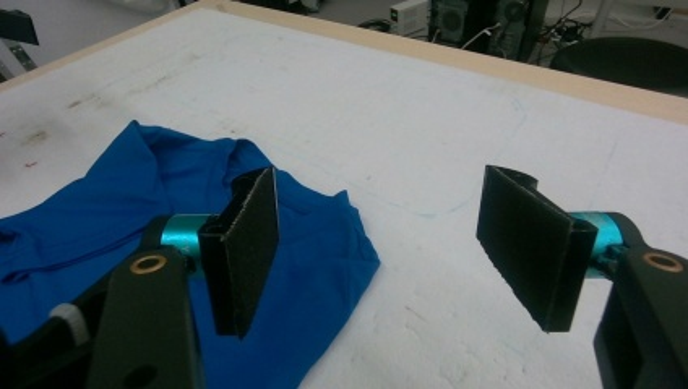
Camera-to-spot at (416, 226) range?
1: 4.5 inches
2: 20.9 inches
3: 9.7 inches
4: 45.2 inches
3
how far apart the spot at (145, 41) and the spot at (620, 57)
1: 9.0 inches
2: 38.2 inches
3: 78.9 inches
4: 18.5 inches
2
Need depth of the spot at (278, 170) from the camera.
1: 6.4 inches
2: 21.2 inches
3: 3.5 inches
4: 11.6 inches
4
